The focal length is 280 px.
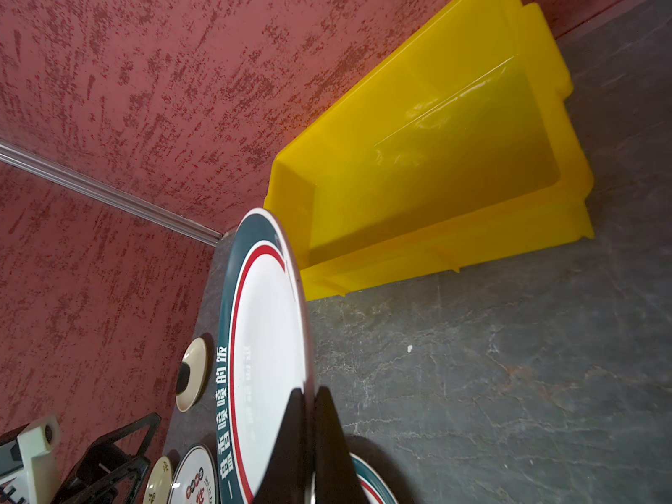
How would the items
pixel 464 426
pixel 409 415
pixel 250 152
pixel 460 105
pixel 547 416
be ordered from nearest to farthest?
pixel 547 416, pixel 464 426, pixel 409 415, pixel 460 105, pixel 250 152

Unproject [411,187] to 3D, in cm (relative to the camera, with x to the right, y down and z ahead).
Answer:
(9.6, -7.9, 38.0)

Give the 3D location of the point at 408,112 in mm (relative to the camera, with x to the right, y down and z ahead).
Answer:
(95, -176, 392)

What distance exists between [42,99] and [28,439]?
508 mm

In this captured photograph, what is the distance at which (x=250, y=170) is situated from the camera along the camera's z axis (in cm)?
58.1

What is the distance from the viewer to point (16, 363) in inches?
20.62

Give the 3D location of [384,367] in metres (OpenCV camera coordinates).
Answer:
(0.052, 0.122, 0.332)

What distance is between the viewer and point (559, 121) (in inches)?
7.75

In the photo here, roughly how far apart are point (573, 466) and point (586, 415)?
0.033 metres

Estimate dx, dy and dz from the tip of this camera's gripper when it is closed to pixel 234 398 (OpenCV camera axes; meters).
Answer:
(-0.064, 0.050, 0.102)

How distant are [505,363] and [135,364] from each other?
811mm

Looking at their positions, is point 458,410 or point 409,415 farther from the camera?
point 409,415

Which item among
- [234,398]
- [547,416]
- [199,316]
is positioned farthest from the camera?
[199,316]

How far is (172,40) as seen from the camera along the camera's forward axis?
1.118 ft

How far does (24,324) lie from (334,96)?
0.777 metres

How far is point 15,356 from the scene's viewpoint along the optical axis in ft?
1.719

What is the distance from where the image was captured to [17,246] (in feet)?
1.811

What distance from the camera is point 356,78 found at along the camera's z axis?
386mm

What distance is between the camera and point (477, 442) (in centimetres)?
25.4

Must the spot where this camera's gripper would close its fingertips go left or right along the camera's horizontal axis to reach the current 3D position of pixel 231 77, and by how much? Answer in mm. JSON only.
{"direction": "left", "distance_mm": 142}

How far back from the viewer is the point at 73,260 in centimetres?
62.3

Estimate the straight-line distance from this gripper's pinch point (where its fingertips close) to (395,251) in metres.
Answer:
0.179

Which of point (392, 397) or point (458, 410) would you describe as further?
point (392, 397)

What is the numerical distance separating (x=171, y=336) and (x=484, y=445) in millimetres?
784

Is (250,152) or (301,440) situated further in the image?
(250,152)

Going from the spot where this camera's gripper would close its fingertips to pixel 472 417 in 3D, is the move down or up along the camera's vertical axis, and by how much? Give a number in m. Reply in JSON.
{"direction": "down", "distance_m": 0.085}

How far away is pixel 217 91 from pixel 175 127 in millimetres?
132
